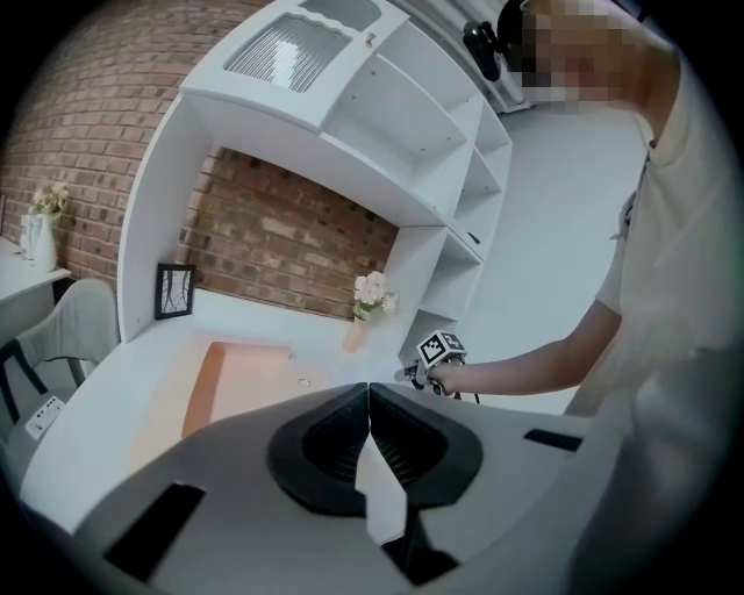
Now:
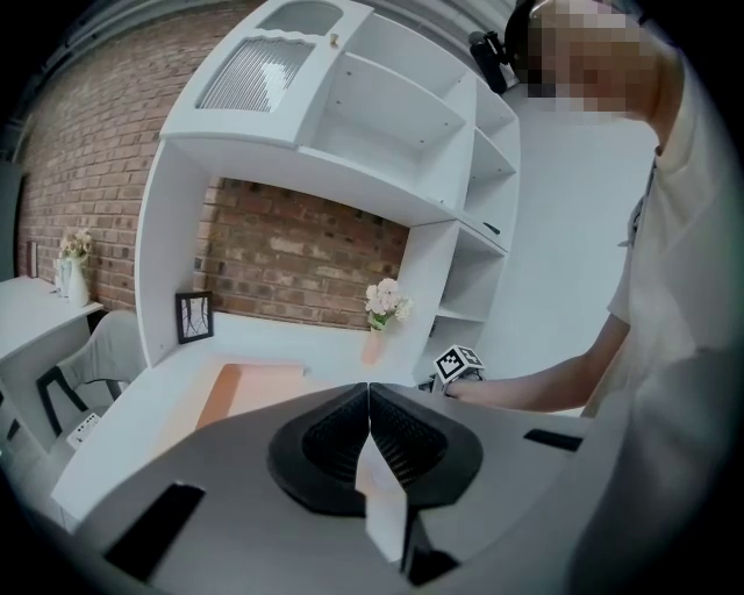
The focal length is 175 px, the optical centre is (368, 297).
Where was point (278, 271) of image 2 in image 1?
[266, 252]
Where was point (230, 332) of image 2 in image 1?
[210, 311]
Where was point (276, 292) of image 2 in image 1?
[261, 274]
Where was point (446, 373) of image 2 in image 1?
[429, 358]
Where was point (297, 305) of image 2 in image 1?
[281, 289]
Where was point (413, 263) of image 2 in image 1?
[399, 260]
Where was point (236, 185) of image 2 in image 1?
[236, 158]
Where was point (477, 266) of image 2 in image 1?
[454, 271]
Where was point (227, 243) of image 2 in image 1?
[216, 217]
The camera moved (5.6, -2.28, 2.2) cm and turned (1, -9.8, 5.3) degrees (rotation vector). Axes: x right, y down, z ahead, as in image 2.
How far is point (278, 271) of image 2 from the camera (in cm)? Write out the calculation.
Same point in image 1: (266, 252)
Lens distortion: too large to triangulate
Depth by eye ≈ 58.6 cm
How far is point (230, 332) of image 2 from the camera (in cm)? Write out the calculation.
Same point in image 1: (210, 311)
Lens distortion: too large to triangulate
Depth by eye ≈ 49.9 cm
